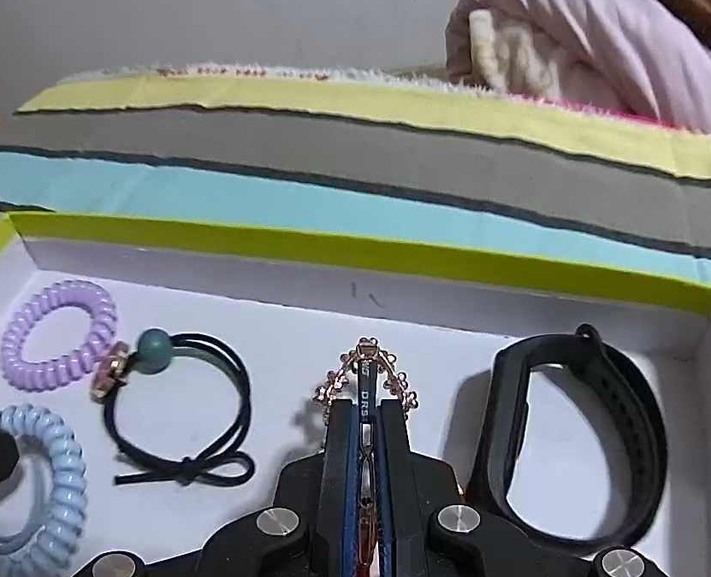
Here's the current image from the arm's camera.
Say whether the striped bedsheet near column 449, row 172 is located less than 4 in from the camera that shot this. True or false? false
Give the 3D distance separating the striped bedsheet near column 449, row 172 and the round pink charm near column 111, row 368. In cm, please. around 16.2 cm
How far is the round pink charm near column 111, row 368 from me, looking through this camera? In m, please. around 0.164 m
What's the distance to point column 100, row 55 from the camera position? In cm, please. around 105.7 cm
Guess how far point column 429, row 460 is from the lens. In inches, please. around 3.8 in
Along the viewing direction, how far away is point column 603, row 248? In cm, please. around 19.1 cm
